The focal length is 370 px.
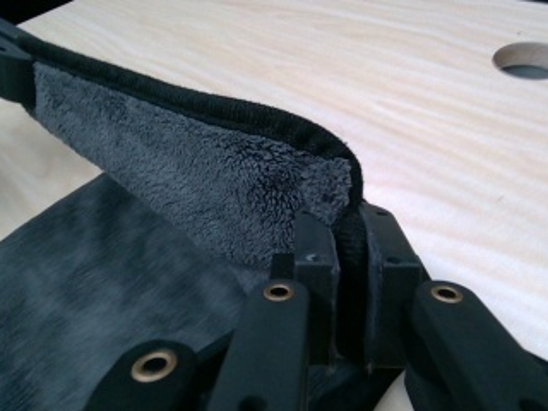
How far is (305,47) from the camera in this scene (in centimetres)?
31.4

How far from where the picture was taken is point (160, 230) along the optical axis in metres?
0.202

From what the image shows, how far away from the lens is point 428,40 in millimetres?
283

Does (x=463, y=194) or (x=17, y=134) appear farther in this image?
(x=17, y=134)

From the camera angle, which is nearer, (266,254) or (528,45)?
(266,254)

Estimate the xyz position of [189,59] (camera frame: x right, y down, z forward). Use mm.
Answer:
(-76, -132, 342)

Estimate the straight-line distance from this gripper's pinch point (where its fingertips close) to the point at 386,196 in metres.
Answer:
0.094

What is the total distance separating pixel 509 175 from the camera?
185 millimetres

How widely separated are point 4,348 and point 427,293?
0.628 feet

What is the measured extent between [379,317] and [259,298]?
2.6cm

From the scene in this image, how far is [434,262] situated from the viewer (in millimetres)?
163

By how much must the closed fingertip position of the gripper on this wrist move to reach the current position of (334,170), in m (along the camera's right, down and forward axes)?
(-0.002, -0.018, -0.016)

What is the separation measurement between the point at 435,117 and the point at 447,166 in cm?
4.4

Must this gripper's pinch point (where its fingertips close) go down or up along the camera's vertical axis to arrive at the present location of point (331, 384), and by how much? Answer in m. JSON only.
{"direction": "down", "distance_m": 0.045}

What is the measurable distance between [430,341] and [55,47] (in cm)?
18.7

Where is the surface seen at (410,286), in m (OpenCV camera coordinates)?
(0.027, 0.016, 0.072)

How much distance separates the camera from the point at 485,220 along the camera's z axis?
17.1 centimetres

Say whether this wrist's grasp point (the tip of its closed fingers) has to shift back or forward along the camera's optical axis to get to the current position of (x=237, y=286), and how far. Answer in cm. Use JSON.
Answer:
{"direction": "forward", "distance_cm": 6.0}

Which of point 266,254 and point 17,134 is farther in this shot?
point 17,134

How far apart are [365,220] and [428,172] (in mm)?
125

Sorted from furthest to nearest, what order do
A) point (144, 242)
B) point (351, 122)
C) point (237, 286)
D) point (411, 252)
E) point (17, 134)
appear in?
point (17, 134) → point (351, 122) → point (144, 242) → point (237, 286) → point (411, 252)

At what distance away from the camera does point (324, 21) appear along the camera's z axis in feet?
1.110

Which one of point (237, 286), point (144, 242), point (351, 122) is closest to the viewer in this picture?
point (237, 286)

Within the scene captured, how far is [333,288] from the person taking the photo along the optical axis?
75 mm

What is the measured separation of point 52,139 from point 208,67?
0.444ft

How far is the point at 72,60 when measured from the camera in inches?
6.64

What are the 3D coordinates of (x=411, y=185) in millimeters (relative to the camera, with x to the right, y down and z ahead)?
(74, -11, 195)
